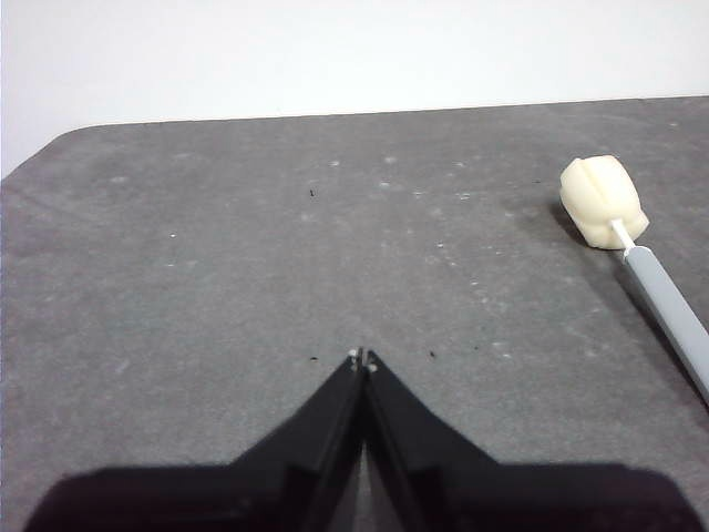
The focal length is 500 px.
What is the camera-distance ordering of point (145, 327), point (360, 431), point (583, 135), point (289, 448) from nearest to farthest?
point (289, 448) → point (360, 431) → point (145, 327) → point (583, 135)

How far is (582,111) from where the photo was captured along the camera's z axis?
712 millimetres

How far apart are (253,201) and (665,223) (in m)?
0.38

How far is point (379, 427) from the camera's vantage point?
9.5 cm

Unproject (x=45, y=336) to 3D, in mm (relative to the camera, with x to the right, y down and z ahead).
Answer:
(-204, 45, 325)

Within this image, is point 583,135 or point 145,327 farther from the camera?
point 583,135

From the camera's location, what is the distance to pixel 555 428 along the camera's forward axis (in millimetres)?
259

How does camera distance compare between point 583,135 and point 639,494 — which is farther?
point 583,135

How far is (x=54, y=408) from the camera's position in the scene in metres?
0.27

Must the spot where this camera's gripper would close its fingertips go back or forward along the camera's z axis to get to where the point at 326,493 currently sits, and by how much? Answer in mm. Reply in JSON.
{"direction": "back", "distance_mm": 52}

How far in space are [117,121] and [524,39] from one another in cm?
57.1

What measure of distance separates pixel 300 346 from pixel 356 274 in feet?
0.29

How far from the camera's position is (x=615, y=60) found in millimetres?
718

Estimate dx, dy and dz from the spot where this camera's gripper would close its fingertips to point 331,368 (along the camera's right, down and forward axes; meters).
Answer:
(-0.018, 0.033, 0.163)

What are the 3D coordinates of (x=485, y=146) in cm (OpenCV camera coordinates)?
(14.8, -14.4, 60.5)

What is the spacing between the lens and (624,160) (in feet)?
1.85

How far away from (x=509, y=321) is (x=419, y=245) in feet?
0.37

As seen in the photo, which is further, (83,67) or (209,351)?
(83,67)

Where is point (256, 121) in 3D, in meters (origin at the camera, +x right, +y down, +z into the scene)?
(-0.150, -0.205, 0.709)

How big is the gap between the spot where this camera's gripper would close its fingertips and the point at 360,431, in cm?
1.9

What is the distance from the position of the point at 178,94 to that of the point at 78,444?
0.56 m

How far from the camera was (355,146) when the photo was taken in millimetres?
618

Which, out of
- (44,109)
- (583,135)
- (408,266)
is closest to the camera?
(408,266)

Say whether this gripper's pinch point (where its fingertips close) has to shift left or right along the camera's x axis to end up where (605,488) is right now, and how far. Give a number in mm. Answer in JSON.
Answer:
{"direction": "right", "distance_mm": 26}

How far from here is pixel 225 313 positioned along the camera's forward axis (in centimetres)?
34.2

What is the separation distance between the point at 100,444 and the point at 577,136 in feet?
1.98

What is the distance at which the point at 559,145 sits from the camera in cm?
60.3
